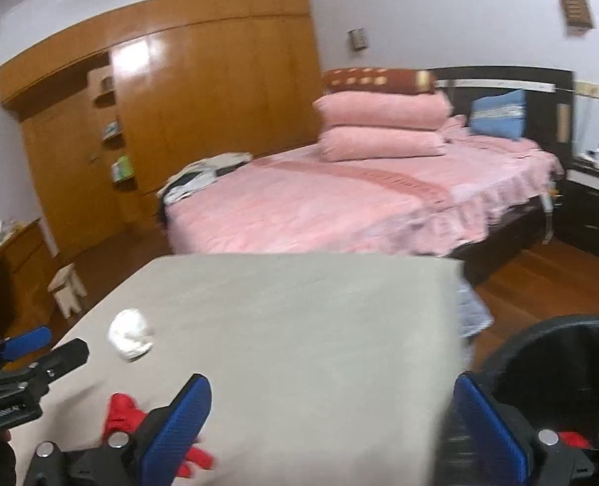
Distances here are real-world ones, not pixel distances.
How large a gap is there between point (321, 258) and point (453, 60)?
2.35 m

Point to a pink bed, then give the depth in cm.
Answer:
(357, 199), 86.5 cm

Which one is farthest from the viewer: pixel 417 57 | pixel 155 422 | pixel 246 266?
pixel 417 57

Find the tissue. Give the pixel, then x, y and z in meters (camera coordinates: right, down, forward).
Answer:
(131, 334), at (-0.205, 0.101, 0.312)

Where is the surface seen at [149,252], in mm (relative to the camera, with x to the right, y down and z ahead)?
(-1316, 42, 2429)

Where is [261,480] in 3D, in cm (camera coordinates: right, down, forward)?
(-3.2, 16.6, 16.7)

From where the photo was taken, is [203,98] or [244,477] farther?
[203,98]

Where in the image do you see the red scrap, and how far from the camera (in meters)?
(123, 413), 0.224 meters

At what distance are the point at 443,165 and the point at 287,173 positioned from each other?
677mm

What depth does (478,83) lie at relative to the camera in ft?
5.58

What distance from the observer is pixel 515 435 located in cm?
5.2

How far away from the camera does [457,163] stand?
3.779ft

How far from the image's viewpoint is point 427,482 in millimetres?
139

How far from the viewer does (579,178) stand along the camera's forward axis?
1.06 m

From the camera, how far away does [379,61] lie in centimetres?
253.9

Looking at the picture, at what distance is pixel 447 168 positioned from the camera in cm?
109.0

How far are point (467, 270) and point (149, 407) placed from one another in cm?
105.9

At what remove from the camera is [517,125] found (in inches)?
53.70

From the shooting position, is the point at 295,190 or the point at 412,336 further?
the point at 295,190

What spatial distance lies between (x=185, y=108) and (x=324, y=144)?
6.963 feet
